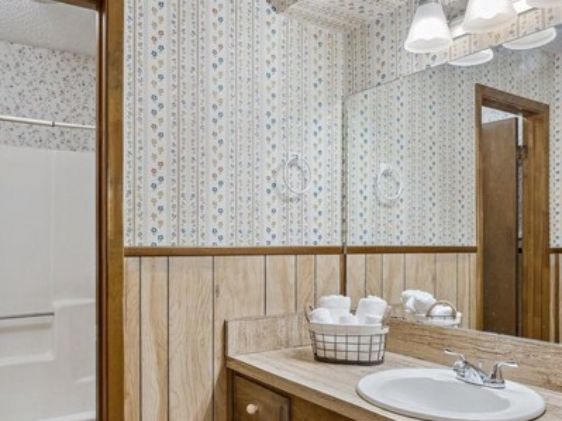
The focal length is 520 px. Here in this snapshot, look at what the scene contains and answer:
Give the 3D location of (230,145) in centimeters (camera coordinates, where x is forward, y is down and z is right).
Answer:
(196, -24, -19)

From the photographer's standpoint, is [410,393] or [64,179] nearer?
[410,393]

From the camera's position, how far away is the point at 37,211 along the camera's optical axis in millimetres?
3070

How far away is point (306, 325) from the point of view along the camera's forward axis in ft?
6.82

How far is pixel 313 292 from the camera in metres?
2.13

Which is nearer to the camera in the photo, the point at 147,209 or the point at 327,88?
the point at 147,209

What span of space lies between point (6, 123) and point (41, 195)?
536mm

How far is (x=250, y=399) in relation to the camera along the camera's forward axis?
69.3 inches

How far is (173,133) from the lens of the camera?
1.83 meters

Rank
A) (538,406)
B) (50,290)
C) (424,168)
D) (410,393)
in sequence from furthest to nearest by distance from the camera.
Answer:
(50,290) > (424,168) > (410,393) > (538,406)

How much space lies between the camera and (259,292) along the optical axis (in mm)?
1982

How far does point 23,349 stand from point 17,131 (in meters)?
1.35

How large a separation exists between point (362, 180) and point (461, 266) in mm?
556

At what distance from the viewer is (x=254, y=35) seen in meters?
2.04

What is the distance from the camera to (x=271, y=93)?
2.07 meters

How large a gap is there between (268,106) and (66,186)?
1725mm

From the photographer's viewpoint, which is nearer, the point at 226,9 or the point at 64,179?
the point at 226,9

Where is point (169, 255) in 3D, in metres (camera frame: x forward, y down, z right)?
(1.78, 0.16, -0.39)

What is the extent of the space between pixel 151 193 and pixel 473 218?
3.56 feet

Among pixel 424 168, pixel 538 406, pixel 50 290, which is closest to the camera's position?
pixel 538 406

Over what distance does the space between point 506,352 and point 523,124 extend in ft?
2.27

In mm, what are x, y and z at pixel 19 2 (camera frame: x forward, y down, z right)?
(2697, -1077, -1358)

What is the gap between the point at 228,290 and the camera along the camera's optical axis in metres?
1.91
